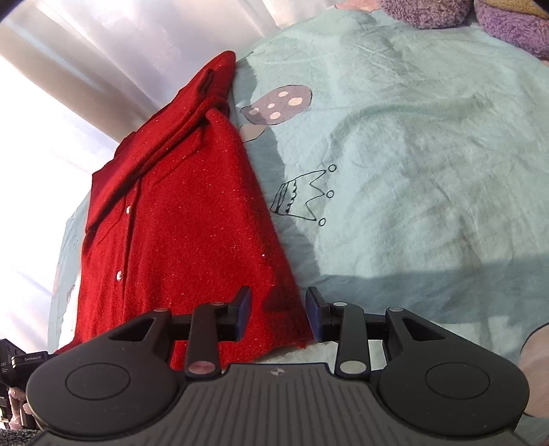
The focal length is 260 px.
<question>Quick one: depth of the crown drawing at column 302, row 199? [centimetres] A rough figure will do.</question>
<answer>21</answer>
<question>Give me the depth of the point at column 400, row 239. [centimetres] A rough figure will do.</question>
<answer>15</answer>
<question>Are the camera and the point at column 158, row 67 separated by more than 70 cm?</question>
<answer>nope</answer>
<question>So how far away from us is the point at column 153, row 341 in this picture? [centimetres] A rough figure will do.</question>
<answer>6</answer>
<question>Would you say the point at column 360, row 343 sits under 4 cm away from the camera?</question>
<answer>nope</answer>
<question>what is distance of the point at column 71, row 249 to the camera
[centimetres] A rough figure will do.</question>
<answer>58</answer>
